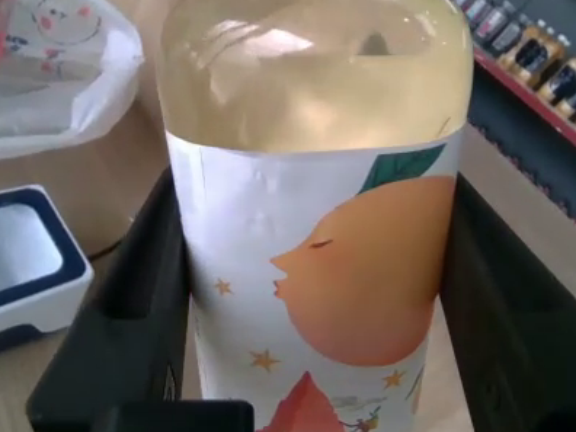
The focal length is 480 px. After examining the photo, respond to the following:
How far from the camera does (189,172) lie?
0.087 meters

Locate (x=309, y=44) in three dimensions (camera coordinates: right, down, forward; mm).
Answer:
(3, -27, 75)

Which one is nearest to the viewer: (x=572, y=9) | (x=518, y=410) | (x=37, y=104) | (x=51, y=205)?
(x=518, y=410)

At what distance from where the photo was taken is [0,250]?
0.305 m

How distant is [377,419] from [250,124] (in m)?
0.077

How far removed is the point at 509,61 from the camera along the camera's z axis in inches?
66.72

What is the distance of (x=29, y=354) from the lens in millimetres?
335

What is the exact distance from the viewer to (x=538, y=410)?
0.067 metres

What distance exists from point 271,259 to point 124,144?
1.712 feet

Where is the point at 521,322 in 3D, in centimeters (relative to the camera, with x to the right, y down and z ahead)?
(3.6, 1.6, 7.6)

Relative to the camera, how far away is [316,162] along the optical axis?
78 mm

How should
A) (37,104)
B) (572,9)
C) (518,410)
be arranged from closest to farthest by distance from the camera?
1. (518,410)
2. (37,104)
3. (572,9)

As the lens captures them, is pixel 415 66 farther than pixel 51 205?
No

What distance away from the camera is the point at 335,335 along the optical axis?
9.7 cm

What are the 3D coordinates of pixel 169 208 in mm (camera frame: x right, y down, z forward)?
(-26, -2, 102)

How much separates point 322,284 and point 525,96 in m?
1.801

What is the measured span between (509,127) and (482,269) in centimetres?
203.0

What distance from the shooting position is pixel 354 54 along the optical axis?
0.075m

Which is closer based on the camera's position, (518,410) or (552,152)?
(518,410)

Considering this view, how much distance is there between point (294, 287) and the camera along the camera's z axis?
0.091 m

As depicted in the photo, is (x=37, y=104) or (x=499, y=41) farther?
(x=499, y=41)

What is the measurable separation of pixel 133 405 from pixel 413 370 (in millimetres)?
73

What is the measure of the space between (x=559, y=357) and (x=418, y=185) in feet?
0.109
